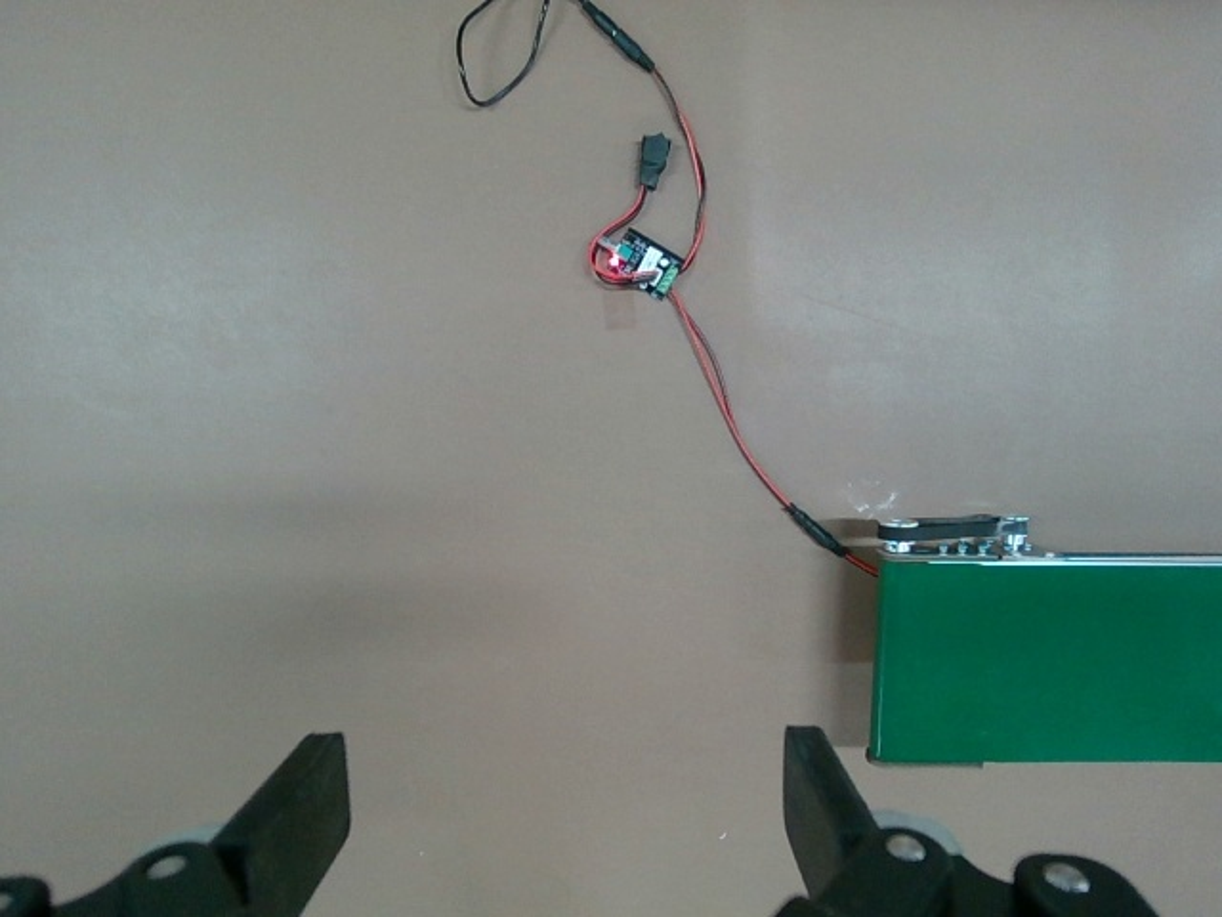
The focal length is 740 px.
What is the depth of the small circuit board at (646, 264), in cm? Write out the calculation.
True span ~ 5.0 cm
Opposite edges: (615, 246), (673, 280)
Span in the image = sqrt((673 - 615)**2 + (280 - 246)**2) = 67 px
Distance from the camera = focal length * true span / span in the image = 740 * 5.0 / 67 = 55.2 cm
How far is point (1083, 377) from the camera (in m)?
0.577
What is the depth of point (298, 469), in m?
0.574
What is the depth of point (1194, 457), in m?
0.585
